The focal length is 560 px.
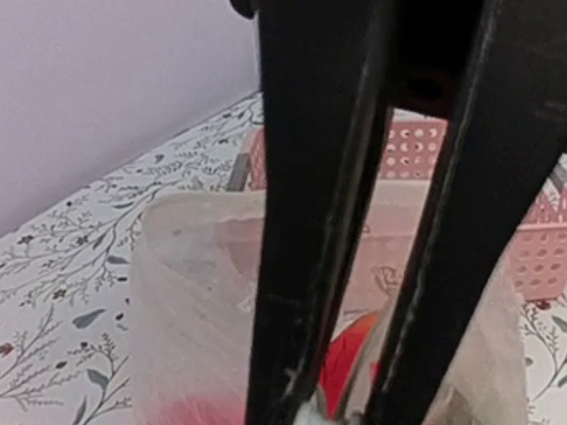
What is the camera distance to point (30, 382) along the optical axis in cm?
41.2

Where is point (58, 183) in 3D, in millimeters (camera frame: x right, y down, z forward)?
(-286, -35, 676)

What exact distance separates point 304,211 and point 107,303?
0.463 m

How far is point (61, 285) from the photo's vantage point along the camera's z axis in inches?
20.35

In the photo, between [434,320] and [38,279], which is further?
[38,279]

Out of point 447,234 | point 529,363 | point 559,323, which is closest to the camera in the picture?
point 447,234

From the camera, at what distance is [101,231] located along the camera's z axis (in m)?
0.596

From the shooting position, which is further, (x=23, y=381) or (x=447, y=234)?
(x=23, y=381)

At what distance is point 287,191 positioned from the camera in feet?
0.211

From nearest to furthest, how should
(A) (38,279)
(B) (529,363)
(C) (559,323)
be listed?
(B) (529,363) → (C) (559,323) → (A) (38,279)

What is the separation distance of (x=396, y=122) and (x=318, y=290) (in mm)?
534

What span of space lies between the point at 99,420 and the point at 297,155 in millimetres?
376

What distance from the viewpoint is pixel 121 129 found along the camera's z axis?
74.1cm

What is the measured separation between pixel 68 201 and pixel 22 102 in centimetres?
13.3

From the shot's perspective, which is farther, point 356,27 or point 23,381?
point 23,381

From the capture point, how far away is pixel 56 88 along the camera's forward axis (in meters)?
0.641

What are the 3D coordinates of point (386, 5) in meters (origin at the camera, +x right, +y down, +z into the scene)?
(0.012, -0.024, 0.061)

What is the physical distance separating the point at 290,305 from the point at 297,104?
23 mm

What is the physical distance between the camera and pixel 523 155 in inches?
2.28

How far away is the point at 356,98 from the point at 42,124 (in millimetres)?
656

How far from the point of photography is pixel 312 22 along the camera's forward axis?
0.062 meters

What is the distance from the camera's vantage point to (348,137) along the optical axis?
6.2 cm

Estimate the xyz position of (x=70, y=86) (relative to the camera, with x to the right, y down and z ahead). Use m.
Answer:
(-0.267, -0.153, 0.655)
